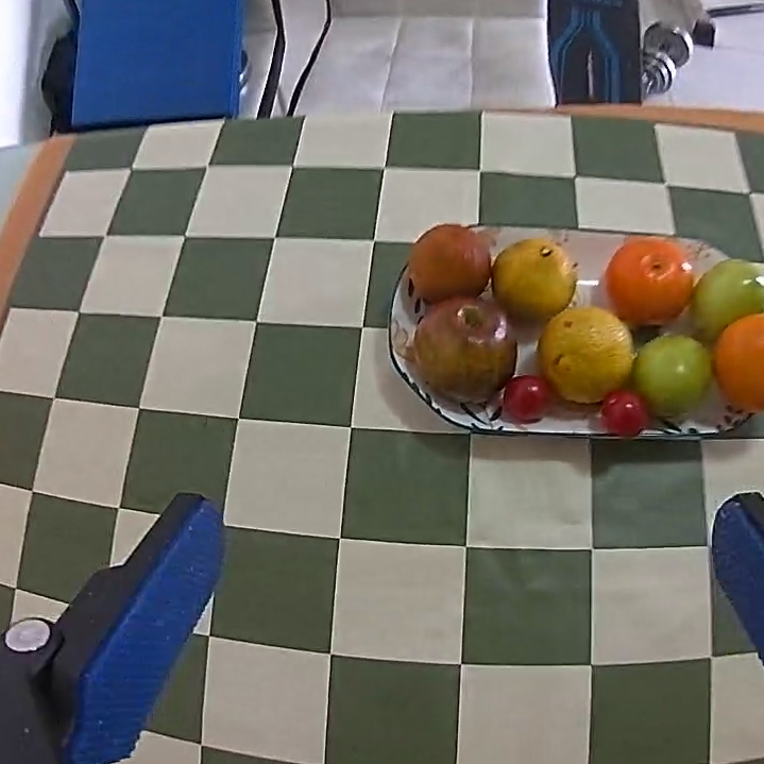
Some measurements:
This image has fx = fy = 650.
Q: hey, in this photo is the green apple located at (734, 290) on the left or right side of the yellow lemon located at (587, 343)?
A: right
Q: what move in the camera's directions, left/right, up/down and forward/back, gets the yellow lemon located at (587, 343) to where the plate located at (593, 248) is? (in centimetres) Positive means right and up and forward.
A: [2, 7, 9]
Q: Would you say the yellow lemon is narrower than 7.7 centimeters? Write 1 for yes and 0 for no.
A: 1
